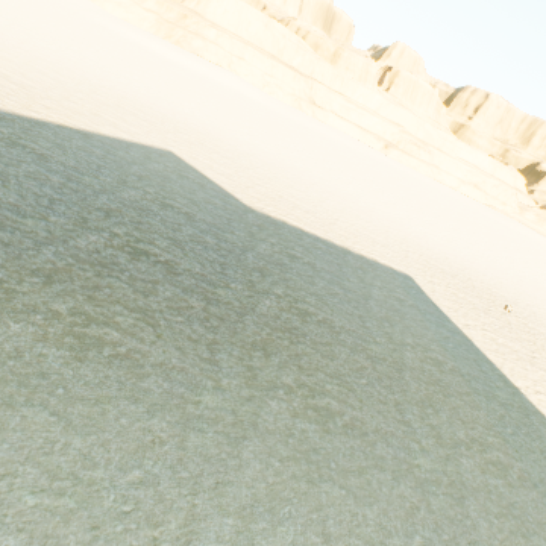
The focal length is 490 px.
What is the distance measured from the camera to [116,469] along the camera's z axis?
16.9 ft

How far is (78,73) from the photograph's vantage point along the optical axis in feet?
85.3

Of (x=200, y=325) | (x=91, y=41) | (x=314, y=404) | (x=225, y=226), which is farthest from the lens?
(x=91, y=41)

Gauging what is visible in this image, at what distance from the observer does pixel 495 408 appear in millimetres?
10614

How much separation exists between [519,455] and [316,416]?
4767 mm

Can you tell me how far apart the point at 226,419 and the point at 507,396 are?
27.5ft

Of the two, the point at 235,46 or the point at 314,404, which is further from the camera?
the point at 235,46

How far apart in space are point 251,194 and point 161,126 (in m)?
6.77

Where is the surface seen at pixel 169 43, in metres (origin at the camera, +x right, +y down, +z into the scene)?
(-12.63, -28.15, 68.26)

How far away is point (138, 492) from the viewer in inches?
196

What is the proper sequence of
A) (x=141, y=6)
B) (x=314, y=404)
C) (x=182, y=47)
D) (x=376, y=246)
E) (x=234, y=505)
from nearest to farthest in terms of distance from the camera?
1. (x=234, y=505)
2. (x=314, y=404)
3. (x=376, y=246)
4. (x=182, y=47)
5. (x=141, y=6)

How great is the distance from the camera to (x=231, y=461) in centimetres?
588

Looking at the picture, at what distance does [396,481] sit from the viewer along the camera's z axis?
6762 millimetres

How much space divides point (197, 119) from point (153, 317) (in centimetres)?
2375

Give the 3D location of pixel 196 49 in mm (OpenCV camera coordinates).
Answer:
(-9721, -28980, 71699)

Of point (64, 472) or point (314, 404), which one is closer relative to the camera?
point (64, 472)

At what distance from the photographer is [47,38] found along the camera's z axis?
31862 millimetres

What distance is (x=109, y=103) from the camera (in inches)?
899

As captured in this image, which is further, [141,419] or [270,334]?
[270,334]

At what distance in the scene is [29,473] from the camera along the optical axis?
15.5 ft

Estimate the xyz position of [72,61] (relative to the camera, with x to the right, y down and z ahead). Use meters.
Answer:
(-10.26, -10.64, 28.44)

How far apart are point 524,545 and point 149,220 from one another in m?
10.3

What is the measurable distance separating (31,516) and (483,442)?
795 cm
